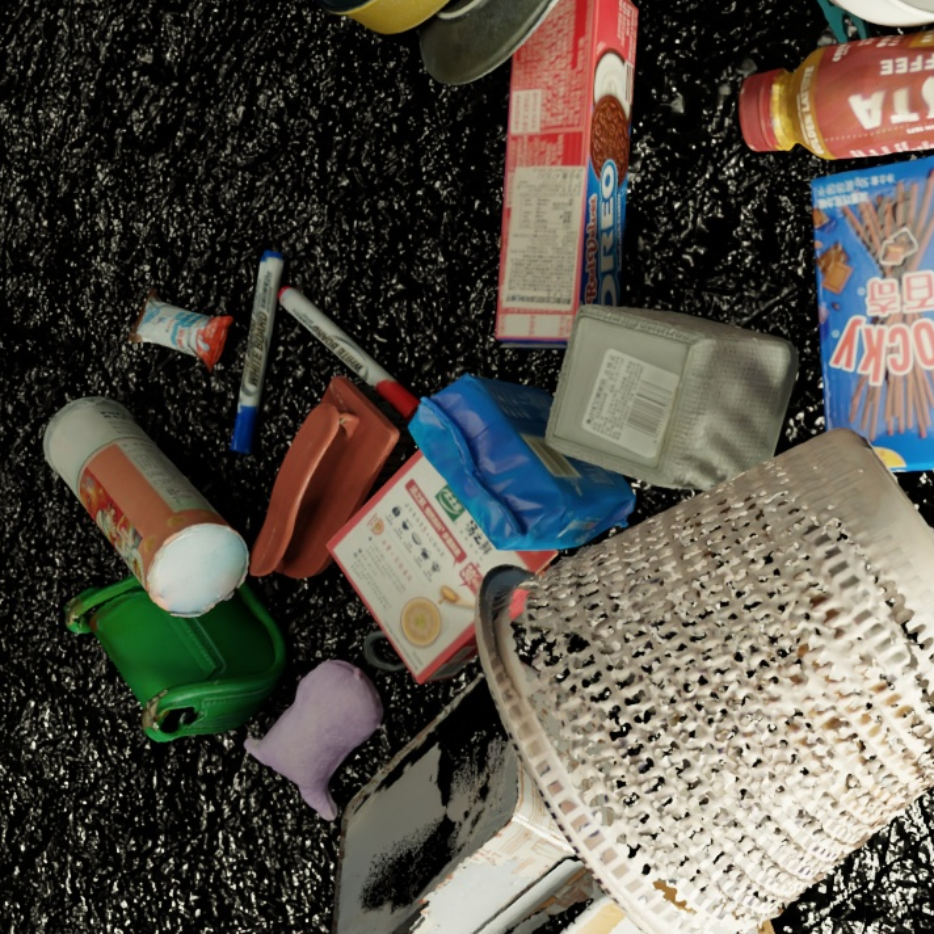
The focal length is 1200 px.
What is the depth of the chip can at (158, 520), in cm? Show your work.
Edges: (55, 414), (226, 600)
Actual span parallel to the image plane ≈ 17.8 cm
Apparent span = √((226 - 55)² + (600 - 414)²) = 253 px
Depth = focal length · actual span / apparent span = 1200 · 17.8 / 253 = 84.4 cm
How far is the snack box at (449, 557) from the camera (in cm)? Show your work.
Edges: (531, 551), (417, 682)
Actual span parallel to the image plane ≈ 10.8 cm
Apparent span = √((531 - 417)² + (682 - 551)²) = 174 px
Depth = focal length · actual span / apparent span = 1200 · 10.8 / 174 = 74.5 cm
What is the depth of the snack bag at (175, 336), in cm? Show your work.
Edges: (140, 313), (224, 345)
Actual span parallel to the image plane ≈ 6.7 cm
Apparent span = √((224 - 140)² + (345 - 313)²) = 90 px
Depth = focal length · actual span / apparent span = 1200 · 6.7 / 90 = 89.3 cm
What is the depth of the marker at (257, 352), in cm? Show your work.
Edges: (273, 251), (241, 453)
Actual span parallel to the image plane ≈ 14.7 cm
Apparent span = √((273 - 241)² + (453 - 251)²) = 205 px
Depth = focal length · actual span / apparent span = 1200 · 14.7 / 205 = 86.0 cm
